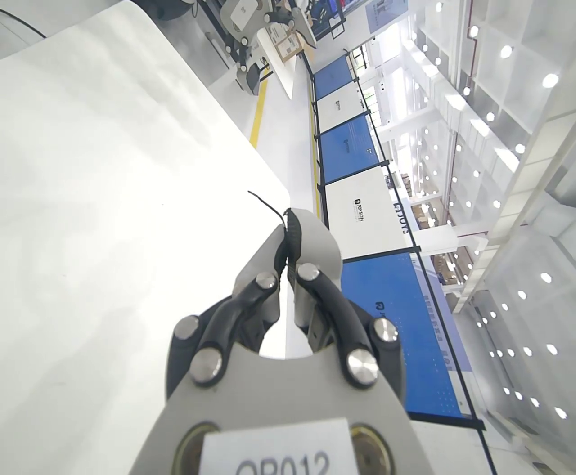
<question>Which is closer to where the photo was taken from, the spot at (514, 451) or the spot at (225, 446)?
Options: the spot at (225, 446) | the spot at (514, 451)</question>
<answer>the spot at (225, 446)</answer>
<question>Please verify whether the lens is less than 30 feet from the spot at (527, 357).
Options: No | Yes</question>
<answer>Yes</answer>
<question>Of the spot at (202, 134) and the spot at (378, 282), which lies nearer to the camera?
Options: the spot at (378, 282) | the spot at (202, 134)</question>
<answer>the spot at (202, 134)</answer>
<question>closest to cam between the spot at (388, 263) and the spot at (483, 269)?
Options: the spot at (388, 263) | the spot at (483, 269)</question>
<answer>the spot at (388, 263)</answer>
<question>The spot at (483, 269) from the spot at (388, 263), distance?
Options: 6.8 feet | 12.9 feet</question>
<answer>12.9 feet</answer>
